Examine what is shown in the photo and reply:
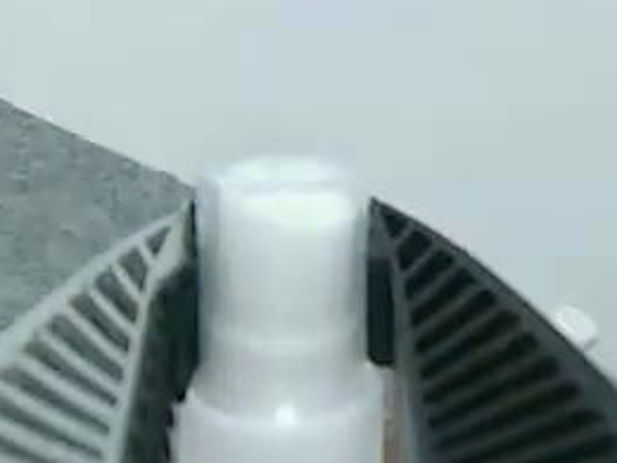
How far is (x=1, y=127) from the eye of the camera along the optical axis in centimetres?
55.9

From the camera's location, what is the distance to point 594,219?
0.557 meters

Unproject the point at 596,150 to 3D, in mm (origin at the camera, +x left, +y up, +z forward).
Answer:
(-145, 40, 533)

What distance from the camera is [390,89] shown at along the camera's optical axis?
21.01 inches

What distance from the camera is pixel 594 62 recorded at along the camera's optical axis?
507 millimetres

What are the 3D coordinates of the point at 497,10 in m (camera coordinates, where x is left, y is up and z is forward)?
(-0.090, 0.105, 0.499)

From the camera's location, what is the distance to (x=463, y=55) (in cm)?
51.6

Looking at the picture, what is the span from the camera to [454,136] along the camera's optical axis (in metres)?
0.543

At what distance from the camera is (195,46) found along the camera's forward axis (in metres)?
0.540

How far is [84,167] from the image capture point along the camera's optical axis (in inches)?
22.14

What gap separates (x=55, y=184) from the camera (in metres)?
0.546

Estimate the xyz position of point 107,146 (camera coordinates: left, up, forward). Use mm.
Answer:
(109, 46, 582)
